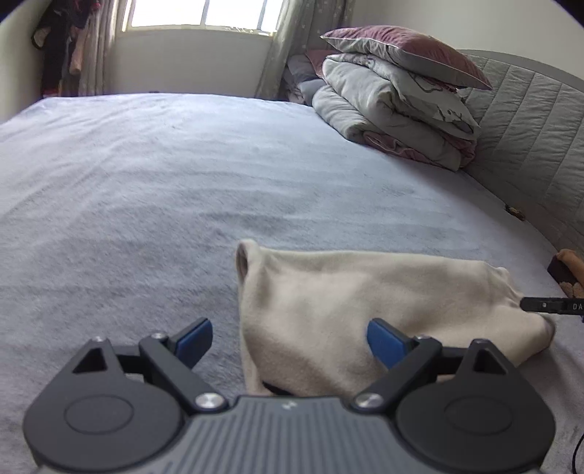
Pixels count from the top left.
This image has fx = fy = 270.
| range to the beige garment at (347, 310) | 18 cm |
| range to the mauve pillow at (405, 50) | 54 cm |
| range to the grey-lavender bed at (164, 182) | 34 cm |
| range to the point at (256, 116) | 82 cm |
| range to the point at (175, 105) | 82 cm |
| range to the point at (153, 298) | 19 cm |
